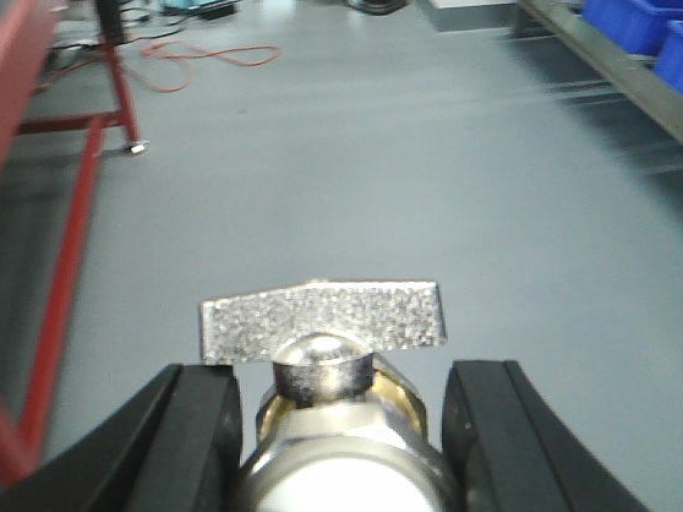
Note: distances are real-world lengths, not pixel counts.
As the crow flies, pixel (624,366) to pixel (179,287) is 1.11 meters.
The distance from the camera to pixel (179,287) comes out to 1.56 meters.
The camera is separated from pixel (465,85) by 2.41 meters.
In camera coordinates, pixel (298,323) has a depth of 0.12 meters.
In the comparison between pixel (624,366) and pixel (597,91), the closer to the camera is pixel (624,366).
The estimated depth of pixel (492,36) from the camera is 2.75 meters.
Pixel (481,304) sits 1.58 meters from the camera.
